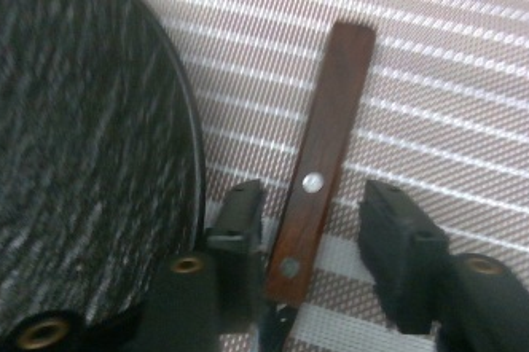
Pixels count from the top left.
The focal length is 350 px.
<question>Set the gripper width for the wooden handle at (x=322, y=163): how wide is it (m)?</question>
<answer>0.014 metres</answer>
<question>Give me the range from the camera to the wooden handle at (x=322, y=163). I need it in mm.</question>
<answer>110 millimetres</answer>
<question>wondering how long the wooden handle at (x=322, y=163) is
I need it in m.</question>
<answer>0.096 metres</answer>
